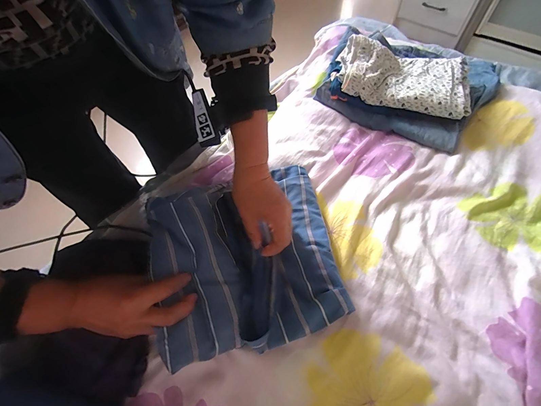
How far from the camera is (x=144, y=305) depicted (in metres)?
0.311

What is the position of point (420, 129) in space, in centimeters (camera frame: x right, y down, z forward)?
(31.1, -15.3, 55.3)

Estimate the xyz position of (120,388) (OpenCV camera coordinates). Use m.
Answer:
(-0.189, 0.234, 0.335)

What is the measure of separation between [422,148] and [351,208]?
0.757ft

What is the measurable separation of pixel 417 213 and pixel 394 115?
0.756ft

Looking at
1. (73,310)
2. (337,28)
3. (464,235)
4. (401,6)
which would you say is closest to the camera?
(73,310)

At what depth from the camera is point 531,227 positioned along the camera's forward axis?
0.441 meters

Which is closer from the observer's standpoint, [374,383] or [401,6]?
[374,383]

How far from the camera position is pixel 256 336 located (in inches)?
13.35

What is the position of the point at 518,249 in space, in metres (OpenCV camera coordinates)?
(0.389, 0.073, 0.417)

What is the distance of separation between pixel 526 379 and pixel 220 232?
1.419 feet

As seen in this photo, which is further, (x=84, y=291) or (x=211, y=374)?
(x=211, y=374)

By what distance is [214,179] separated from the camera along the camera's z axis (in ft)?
1.717

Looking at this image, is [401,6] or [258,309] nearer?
[258,309]

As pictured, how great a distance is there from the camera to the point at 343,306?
0.356 meters

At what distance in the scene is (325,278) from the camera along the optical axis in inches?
15.05

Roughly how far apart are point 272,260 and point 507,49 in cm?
184.1

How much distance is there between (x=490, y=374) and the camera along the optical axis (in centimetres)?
33.2

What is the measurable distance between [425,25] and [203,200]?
6.214 ft

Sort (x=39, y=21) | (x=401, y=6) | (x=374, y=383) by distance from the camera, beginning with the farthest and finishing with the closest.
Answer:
1. (x=401, y=6)
2. (x=374, y=383)
3. (x=39, y=21)

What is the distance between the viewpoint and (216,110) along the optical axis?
0.350 meters

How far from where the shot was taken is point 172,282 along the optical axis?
0.342 m

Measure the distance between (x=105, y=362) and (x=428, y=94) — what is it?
70.4 centimetres
